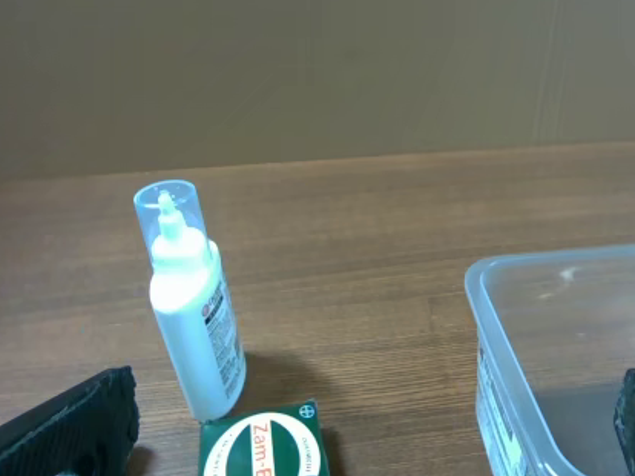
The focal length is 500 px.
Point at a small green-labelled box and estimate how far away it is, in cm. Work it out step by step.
Location: (261, 453)
Endpoints: (200, 450), (322, 445)
Size in pixels = √((322 - 200)² + (450 - 445)²) = 122 px
True size ≈ 6.1 cm
Depth = focal length × true size / size in pixels = 500 × 6.1 / 122 = 25.0 cm
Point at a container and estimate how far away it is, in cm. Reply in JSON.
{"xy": [582, 315], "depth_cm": 29.8}
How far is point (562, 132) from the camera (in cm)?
63.2
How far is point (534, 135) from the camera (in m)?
0.63
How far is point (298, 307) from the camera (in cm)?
38.0
